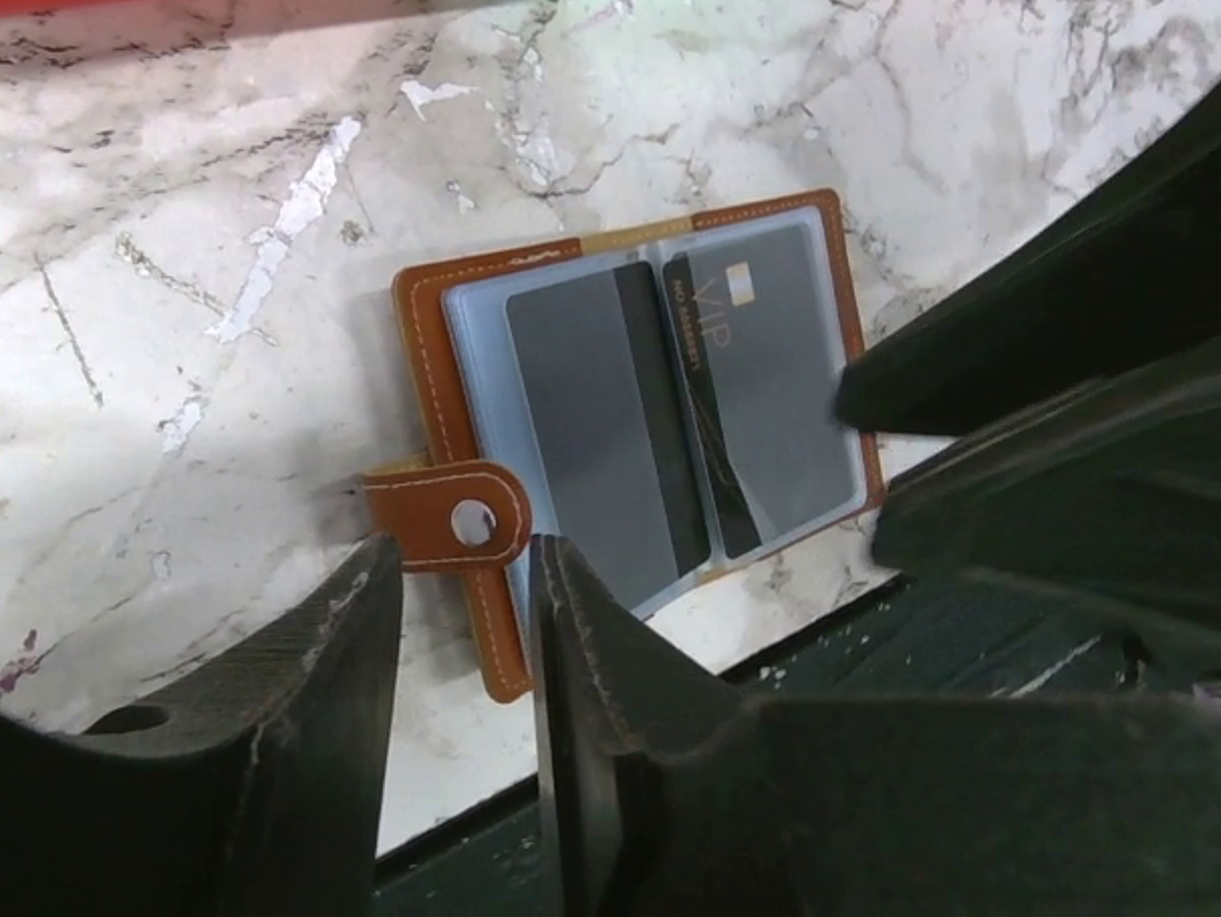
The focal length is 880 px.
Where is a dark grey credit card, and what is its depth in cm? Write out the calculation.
Position in the image: (595, 357)
Edges: (577, 281), (652, 596)
Apparent size = sqrt((652 - 577)**2 + (596 - 281)**2) = 324 px
Physical size ~ 8.5 cm
Depth = focal length * physical size / apparent size = 880 * 8.5 / 324 = 23.1 cm
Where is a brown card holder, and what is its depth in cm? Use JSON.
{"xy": [418, 488], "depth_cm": 18.4}
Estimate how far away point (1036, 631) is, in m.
0.341
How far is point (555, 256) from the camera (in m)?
0.218
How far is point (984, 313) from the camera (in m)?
0.156
